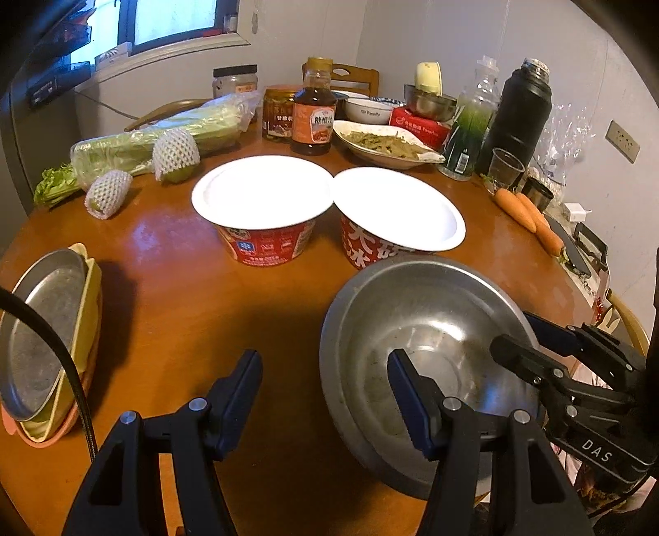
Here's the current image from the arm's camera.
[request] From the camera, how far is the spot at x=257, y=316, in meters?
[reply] approximately 0.165 m
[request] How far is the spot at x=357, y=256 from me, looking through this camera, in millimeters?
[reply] approximately 188 mm
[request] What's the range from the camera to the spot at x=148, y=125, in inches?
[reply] approximately 30.1 in
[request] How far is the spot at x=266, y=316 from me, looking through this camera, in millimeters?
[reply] approximately 166 mm
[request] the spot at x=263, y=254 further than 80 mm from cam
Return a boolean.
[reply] true
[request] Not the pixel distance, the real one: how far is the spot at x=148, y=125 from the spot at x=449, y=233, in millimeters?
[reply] approximately 1312 mm
